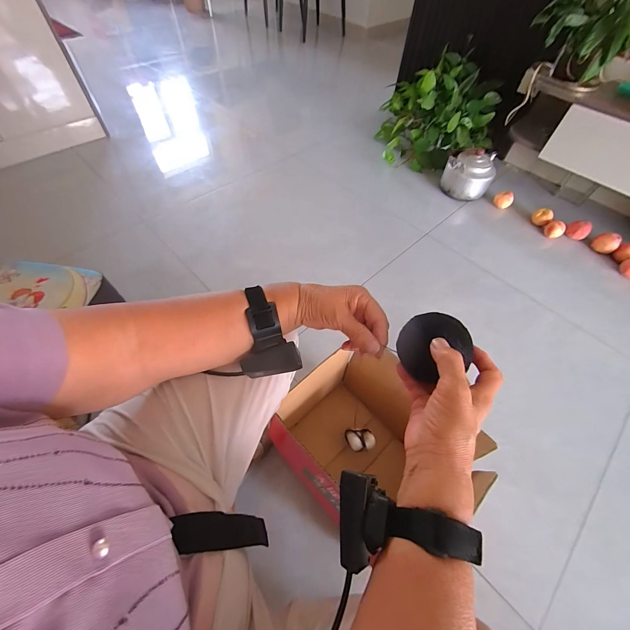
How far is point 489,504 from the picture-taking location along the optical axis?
0.695 m

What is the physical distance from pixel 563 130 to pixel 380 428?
49.84 inches

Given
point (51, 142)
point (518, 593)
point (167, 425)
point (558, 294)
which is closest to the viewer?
point (167, 425)

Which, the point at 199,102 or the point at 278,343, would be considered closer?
the point at 278,343

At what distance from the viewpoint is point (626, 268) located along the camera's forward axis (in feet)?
3.561

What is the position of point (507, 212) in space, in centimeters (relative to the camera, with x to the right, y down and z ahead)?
(83.5, -44.6, 128.6)

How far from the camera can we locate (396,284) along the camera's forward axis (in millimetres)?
1058

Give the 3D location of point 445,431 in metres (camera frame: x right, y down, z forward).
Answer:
(0.111, 0.100, 0.253)

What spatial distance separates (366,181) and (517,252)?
27.96 inches

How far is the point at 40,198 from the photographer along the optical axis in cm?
133.4

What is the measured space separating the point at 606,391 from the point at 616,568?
0.432m

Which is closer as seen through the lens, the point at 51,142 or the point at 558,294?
the point at 558,294

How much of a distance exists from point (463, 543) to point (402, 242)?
1.067 meters

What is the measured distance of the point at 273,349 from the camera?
0.358 meters

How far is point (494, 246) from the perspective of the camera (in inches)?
47.09

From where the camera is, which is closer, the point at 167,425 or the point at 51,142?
the point at 167,425

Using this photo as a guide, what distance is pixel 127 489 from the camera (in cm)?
20.5

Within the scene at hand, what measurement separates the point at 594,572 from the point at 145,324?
989mm

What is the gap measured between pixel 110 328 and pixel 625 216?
1.868 m

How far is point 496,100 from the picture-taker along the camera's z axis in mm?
1254

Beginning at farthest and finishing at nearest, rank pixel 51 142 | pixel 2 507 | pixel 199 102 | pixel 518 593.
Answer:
1. pixel 199 102
2. pixel 51 142
3. pixel 518 593
4. pixel 2 507

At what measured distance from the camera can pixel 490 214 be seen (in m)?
1.284

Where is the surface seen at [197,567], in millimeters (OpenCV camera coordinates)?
(-104, 224, 263)
